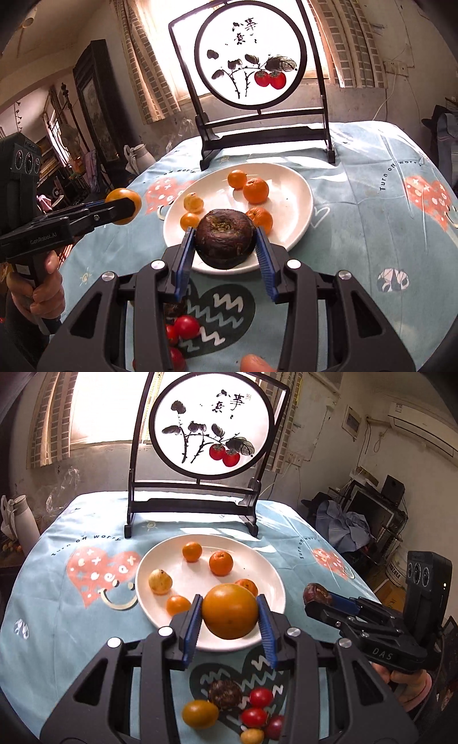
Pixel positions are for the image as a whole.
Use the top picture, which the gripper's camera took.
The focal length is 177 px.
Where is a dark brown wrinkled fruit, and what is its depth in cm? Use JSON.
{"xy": [225, 239], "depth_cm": 10.3}
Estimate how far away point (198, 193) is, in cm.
37.2
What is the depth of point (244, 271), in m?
0.182
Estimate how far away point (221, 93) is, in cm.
44.1
